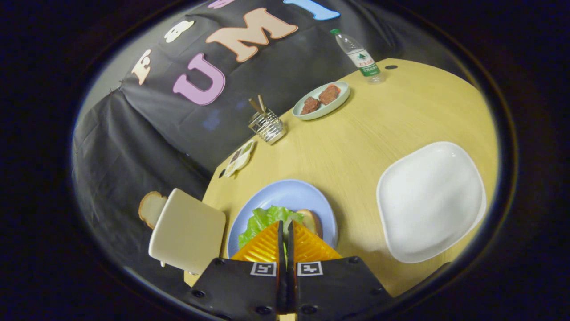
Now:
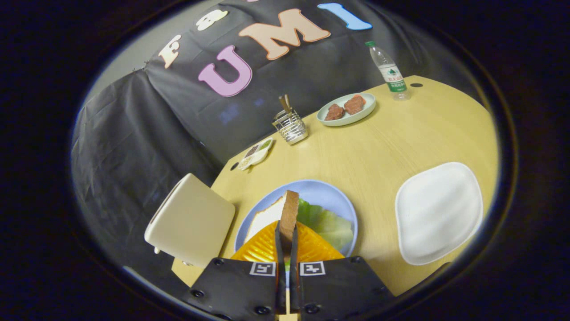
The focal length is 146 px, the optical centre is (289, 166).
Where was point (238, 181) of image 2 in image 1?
[226, 188]
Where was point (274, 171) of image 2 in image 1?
[257, 174]
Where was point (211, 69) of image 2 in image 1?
[184, 79]
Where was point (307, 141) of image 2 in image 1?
[286, 138]
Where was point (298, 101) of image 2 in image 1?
[275, 99]
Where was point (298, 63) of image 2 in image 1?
[269, 62]
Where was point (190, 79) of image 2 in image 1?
[165, 92]
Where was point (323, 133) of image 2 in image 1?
[300, 129]
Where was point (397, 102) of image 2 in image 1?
[372, 86]
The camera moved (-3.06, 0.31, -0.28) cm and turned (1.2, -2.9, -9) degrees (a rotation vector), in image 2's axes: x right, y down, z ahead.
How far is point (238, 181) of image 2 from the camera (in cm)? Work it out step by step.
In image 1: (226, 188)
Lens distortion: small
With the camera's turn undone = (226, 188) rotated by (-1.2, 2.9, 9) degrees = (232, 181)
Shift in x = 232 - 238 = -6 px, too small to triangulate
Depth ≈ 51.8 cm
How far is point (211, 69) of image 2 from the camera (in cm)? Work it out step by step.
In image 1: (184, 79)
Lens distortion: too large to triangulate
Depth ≈ 57.9 cm
